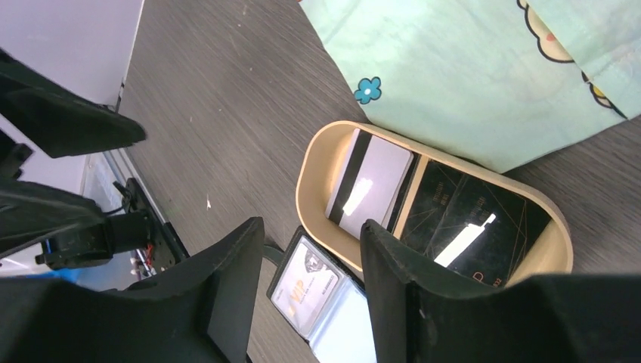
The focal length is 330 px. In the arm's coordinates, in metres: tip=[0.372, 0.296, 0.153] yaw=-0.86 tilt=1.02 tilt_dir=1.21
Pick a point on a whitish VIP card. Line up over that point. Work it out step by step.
Whitish VIP card: pixel (310, 276)
Spot straight below the gripper: (414, 205)
Offset right in the picture: about -0.110 m
Offset up in the picture: about -0.077 m
Picture right, in the arm's axes = (cos(yaw), sin(yaw)) = (cos(-0.86), sin(-0.86)) = (0.652, -0.758)
Picture up, in the arm's axes = (-sin(yaw), cos(yaw)) = (0.758, 0.652)
Move = offset right * picture right + offset up * picture up = -0.110 * (0.652, -0.758) + (-0.077) * (0.758, 0.652) = (-0.130, 0.033) m
Goal = tip + move = (0.372, 0.296) + (-0.130, 0.033) = (0.242, 0.329) m
Length of the move = sqrt((-0.130)^2 + 0.033^2) = 0.134 m
Already lined up (within 0.02 m)? 0.134 >= 0.02, so no
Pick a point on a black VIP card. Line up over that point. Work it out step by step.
Black VIP card: pixel (493, 223)
Spot straight below the gripper: (414, 205)
Offset right in the picture: about 0.055 m
Offset up in the picture: about -0.009 m
Picture right, in the arm's axes = (cos(yaw), sin(yaw)) = (cos(-0.86), sin(-0.86)) = (0.652, -0.758)
Picture up, in the arm's axes = (-sin(yaw), cos(yaw)) = (0.758, 0.652)
Move = offset right * picture right + offset up * picture up = 0.055 * (0.652, -0.758) + (-0.009) * (0.758, 0.652) = (0.029, -0.048) m
Goal = tip + move = (0.372, 0.296) + (0.029, -0.048) = (0.401, 0.248) m
Length of the move = sqrt(0.029^2 + (-0.048)^2) = 0.056 m
Already lined up (within 0.02 m)? 0.056 >= 0.02, so no
